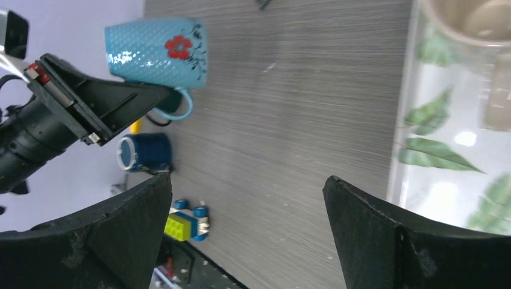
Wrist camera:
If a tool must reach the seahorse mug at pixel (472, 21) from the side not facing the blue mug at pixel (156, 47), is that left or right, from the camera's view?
right
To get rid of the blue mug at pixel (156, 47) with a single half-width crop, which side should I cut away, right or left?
left
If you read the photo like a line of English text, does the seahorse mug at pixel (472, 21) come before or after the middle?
after
